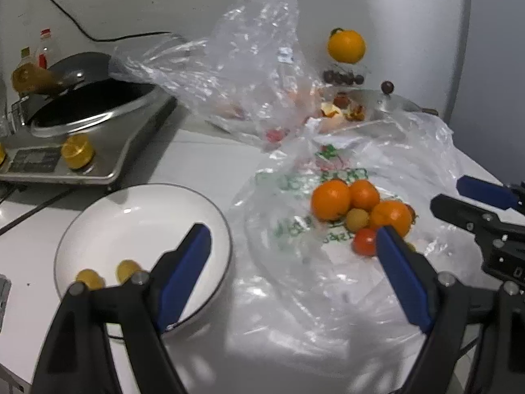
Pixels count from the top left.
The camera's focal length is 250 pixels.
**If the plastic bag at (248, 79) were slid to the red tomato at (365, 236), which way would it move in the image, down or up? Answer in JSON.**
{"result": "down"}

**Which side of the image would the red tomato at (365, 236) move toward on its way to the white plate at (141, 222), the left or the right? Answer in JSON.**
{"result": "left"}

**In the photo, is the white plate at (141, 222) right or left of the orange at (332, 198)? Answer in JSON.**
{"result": "left"}

